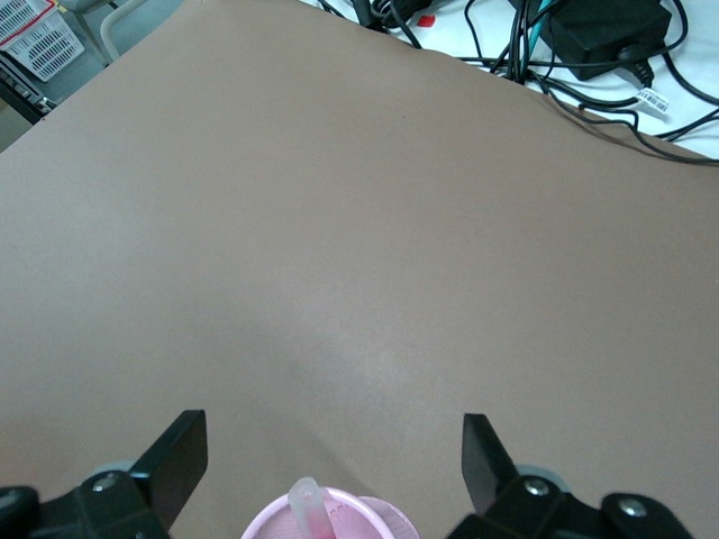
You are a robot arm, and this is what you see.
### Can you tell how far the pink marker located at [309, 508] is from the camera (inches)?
Approx. 8.1 inches

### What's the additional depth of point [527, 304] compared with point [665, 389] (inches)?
Approx. 1.9 inches

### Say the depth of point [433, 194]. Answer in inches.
Approx. 15.7 inches

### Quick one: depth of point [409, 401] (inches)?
Approx. 12.6 inches

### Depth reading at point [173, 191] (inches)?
Approx. 19.1 inches

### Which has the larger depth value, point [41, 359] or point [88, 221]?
Point [88, 221]

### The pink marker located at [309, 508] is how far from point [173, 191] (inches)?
Approx. 15.4 inches

